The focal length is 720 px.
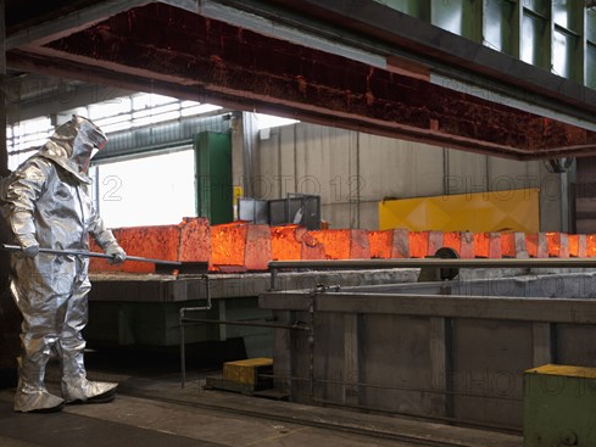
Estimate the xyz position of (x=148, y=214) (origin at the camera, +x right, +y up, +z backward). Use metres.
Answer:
(-5.08, 0.29, -24.45)

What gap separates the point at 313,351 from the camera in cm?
530

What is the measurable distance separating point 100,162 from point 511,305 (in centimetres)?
2635

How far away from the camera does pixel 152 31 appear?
7.71 metres

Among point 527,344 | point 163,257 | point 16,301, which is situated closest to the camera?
point 527,344

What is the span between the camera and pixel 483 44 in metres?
8.70

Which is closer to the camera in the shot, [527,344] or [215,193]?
[527,344]

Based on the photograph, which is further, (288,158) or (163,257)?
(288,158)

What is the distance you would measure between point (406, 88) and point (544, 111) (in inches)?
81.3

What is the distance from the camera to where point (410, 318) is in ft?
15.6

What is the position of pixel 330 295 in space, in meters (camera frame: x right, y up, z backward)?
(0.24, -0.52, -5.16)

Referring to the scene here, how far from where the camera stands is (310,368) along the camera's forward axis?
5290 mm

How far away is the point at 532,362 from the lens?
4197 mm

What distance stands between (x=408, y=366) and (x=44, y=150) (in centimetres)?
304

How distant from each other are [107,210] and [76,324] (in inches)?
848

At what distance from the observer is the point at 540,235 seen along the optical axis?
44.2ft

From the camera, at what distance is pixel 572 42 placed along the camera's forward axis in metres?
11.0

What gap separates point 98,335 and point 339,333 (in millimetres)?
3294

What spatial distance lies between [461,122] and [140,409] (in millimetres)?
8487

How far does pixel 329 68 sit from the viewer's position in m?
9.48

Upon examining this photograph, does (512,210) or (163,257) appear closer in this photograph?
(163,257)

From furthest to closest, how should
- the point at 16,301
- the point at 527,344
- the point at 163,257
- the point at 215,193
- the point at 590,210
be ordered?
the point at 215,193 → the point at 590,210 → the point at 163,257 → the point at 16,301 → the point at 527,344

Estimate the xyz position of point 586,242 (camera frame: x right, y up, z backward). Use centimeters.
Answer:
(585, -39, -1436)
